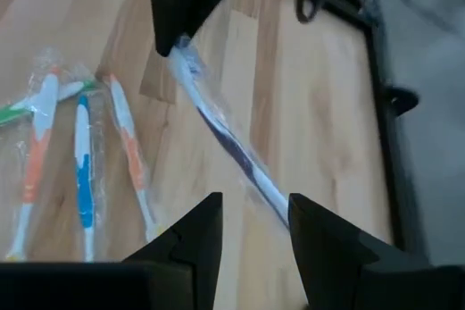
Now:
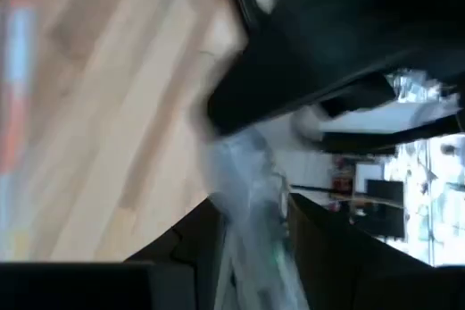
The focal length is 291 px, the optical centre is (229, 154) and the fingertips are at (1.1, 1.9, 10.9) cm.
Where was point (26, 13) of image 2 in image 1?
[120, 83]
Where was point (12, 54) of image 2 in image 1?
[117, 112]
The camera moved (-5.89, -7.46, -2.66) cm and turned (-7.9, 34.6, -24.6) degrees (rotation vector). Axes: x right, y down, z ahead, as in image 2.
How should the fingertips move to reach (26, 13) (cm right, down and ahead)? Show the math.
In image 1: (120, 83)
Lens distortion: small
With the camera's turn undone = (120, 83) rotated by (7.9, -34.6, 24.6) degrees = (-106, -137)
Shift in y = -137 - 13 = -150 px
Pixels from centre = -137 - 154 = -291 px
Depth = (focal length * move down - pixels from centre * move ahead) / shift = (291 * (-7.46) - (-291) * (-2.66)) / (-150) = (-2170.86 - 774.06) / (-150) = -2944.92 / (-150) = 19.6 cm
Right of the camera ≈ -13.8 cm
Down from the camera ≈ -9.6 cm
From the fingertips = (right, down, depth) - fingertips = (-13.8, -9.6, 19.6) - (1.1, 1.9, 10.9) = (-14.9, -11.5, 8.7) cm
Between the fingers? no
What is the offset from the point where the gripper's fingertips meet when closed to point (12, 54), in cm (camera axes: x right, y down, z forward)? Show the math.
In image 1: (117, 112)
Lens distortion: small
With the camera's turn undone = (117, 112) rotated by (7.9, -34.6, 24.6) degrees = (-134, -97)
Shift in y = -97 - 54 = -151 px
Pixels from centre = -97 - 154 = -251 px
Depth = (focal length * move down - pixels from centre * move ahead) / shift = (291 * (-7.46) - (-251) * (-2.66)) / (-151) = (-2170.86 - 667.66) / (-151) = -2838.52 / (-151) = 18.8 cm
Right of the camera ≈ -14.1 cm
Down from the camera ≈ -6.6 cm
From the fingertips = (right, down, depth) - fingertips = (-14.1, -6.6, 18.8) - (1.1, 1.9, 10.9) = (-15.2, -8.5, 7.9) cm
Between the fingers? no
